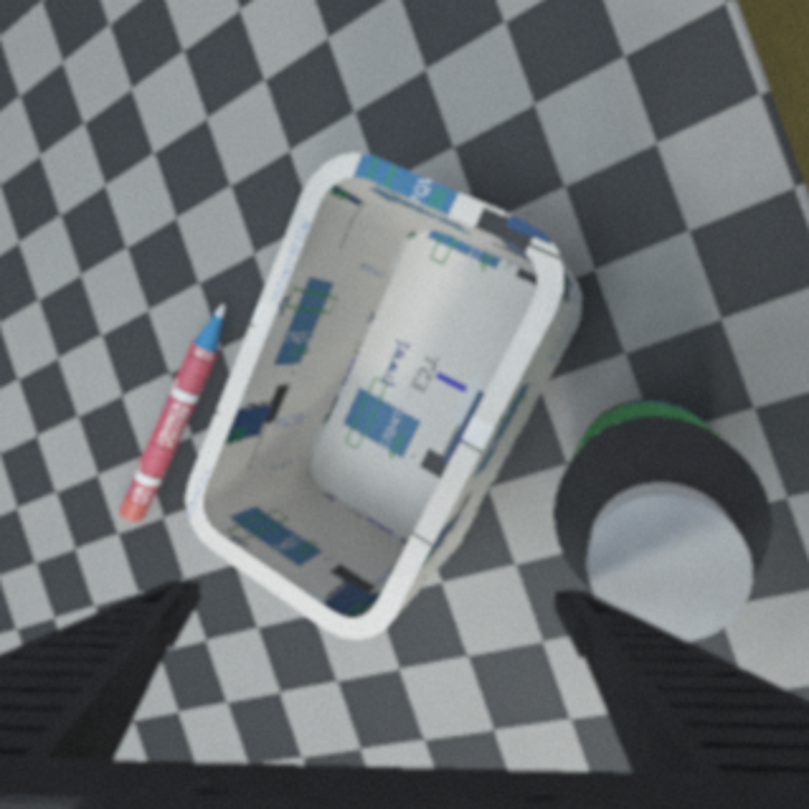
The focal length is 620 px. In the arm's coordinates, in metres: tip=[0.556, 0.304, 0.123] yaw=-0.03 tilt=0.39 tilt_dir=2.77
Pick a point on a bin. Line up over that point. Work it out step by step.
Bin: pixel (379, 391)
Where the gripper would land: (507, 469)
Offset right in the image ≈ -0.060 m
Offset up in the image ≈ 0.031 m
Image right, in the arm's axes = (cos(yaw), sin(yaw)) = (cos(-0.03), sin(-0.03)) = (1.000, -0.030)
Image up, in the arm's axes = (-sin(yaw), cos(yaw)) = (0.030, 1.000)
Move = offset right * image right + offset up * image up = -0.060 * (1.000, -0.030) + 0.031 * (0.030, 1.000) = (-0.059, 0.033) m
Target = tip + move = (0.556, 0.304) + (-0.059, 0.033) = (0.497, 0.337) m
Distance to move = sqrt((-0.059)^2 + 0.033^2) = 0.068 m
Lined up to begin with (within 0.02 m)? 0.068 >= 0.02, so no
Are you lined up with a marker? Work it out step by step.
Marker: pixel (173, 419)
Where the gripper would land: (507, 469)
Offset right in the image ≈ -0.167 m
Offset up in the image ≈ 0.013 m
Image right, in the arm's axes = (cos(yaw), sin(yaw)) = (cos(-0.03), sin(-0.03)) = (1.000, -0.030)
Image up, in the arm's axes = (-sin(yaw), cos(yaw)) = (0.030, 1.000)
Move = offset right * image right + offset up * image up = -0.167 * (1.000, -0.030) + 0.013 * (0.030, 1.000) = (-0.167, 0.018) m
Target = tip + move = (0.556, 0.304) + (-0.167, 0.018) = (0.389, 0.322) m
Distance to move = sqrt((-0.167)^2 + 0.018^2) = 0.168 m
Lined up (within 0.02 m)? 0.168 >= 0.02, so no
